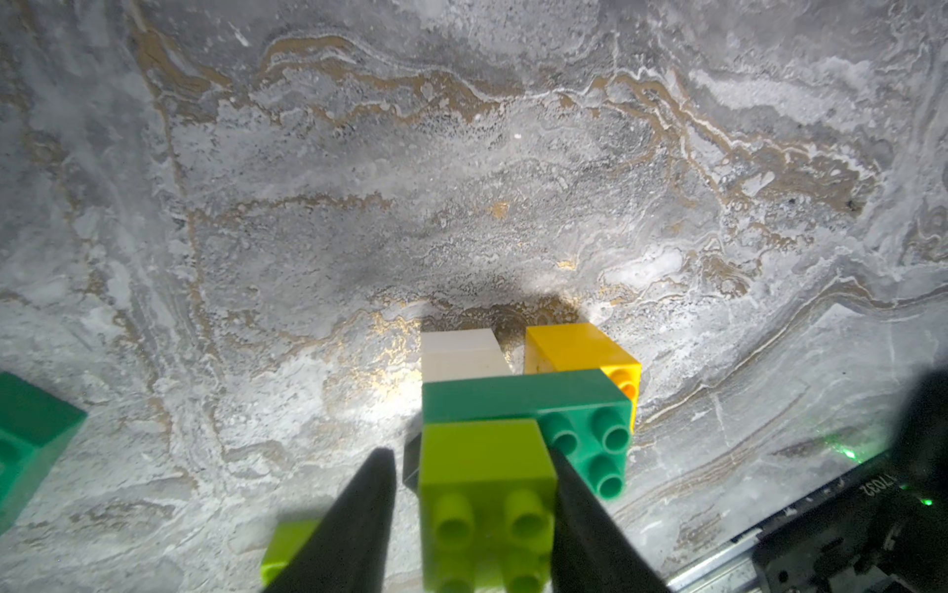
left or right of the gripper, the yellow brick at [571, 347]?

Right.

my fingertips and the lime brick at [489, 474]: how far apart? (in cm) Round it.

3 cm.

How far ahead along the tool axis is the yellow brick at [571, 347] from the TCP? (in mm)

44 mm.

